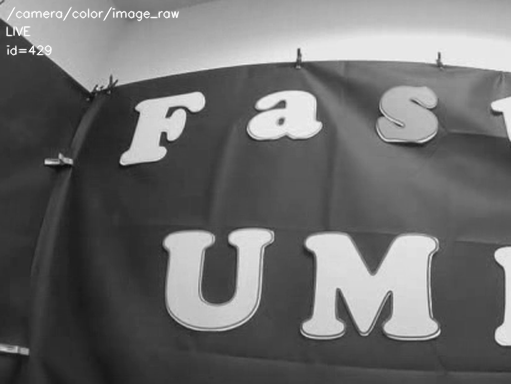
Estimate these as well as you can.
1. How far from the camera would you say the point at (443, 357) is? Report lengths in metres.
0.87
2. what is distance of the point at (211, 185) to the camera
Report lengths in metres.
1.38
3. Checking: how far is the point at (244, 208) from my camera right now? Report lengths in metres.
1.29
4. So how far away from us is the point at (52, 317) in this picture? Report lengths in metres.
1.27
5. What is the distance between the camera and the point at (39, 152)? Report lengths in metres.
1.58
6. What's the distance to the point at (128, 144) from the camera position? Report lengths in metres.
1.63
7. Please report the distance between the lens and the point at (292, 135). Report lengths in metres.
1.44
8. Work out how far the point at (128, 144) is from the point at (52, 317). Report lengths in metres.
0.80
